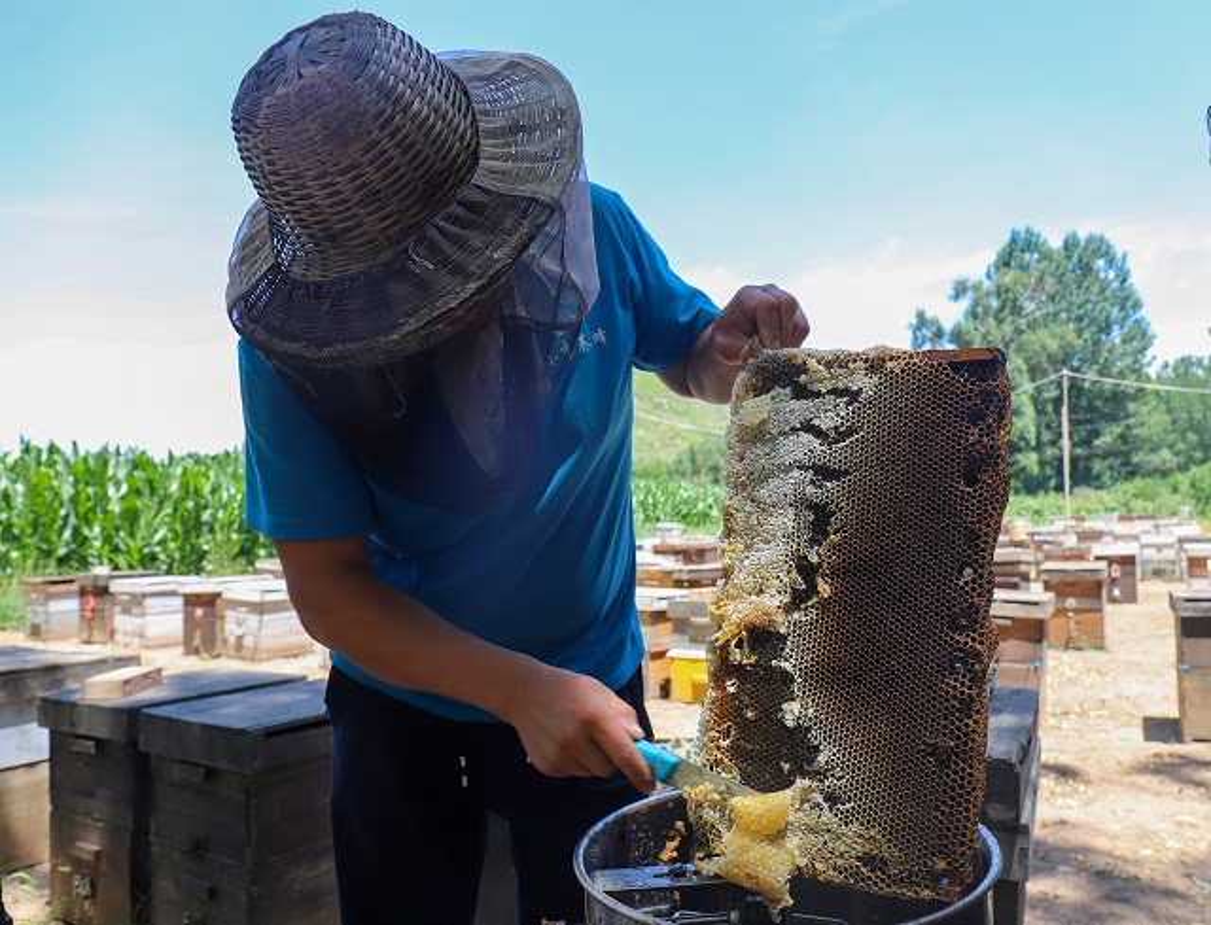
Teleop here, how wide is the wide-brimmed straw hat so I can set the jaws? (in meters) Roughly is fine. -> 0.3
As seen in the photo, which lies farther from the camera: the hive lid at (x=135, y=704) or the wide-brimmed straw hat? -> hive lid
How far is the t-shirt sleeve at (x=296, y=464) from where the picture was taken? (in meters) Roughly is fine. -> 1.7
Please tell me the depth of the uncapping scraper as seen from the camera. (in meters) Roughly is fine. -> 1.6
